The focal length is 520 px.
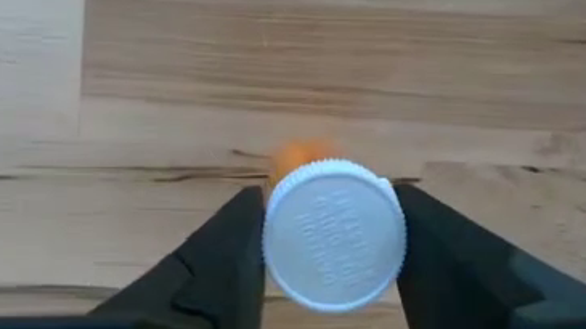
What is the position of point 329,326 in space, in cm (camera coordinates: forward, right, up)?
(16.4, 1.1, -4.9)

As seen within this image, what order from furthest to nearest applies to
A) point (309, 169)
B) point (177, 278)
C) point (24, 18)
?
point (24, 18), point (309, 169), point (177, 278)

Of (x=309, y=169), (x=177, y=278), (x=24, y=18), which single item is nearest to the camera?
(x=177, y=278)

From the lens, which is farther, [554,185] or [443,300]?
[554,185]

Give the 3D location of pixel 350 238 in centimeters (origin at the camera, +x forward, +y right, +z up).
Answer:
(9.2, 1.0, -1.3)

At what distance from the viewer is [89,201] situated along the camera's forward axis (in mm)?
153

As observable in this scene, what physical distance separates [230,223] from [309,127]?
0.236 ft

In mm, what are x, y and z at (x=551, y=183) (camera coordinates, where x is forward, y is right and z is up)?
(160, 78, -6)

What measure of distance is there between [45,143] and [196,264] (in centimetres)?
10.0

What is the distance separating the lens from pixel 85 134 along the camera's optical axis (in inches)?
5.91

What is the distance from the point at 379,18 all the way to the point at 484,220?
0.069 metres

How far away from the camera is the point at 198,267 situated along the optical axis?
7.1 cm

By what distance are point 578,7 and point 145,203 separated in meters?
0.141

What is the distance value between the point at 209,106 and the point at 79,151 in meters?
0.040

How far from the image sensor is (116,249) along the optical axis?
0.156m

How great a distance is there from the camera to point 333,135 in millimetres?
154

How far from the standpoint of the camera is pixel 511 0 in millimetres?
150

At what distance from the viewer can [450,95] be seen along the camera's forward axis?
0.154 metres

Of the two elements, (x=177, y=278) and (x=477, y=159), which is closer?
(x=177, y=278)

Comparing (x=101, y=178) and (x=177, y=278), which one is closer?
(x=177, y=278)

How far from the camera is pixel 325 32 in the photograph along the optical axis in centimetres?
14.9

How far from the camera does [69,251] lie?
15.6cm

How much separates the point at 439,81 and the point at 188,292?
0.367ft
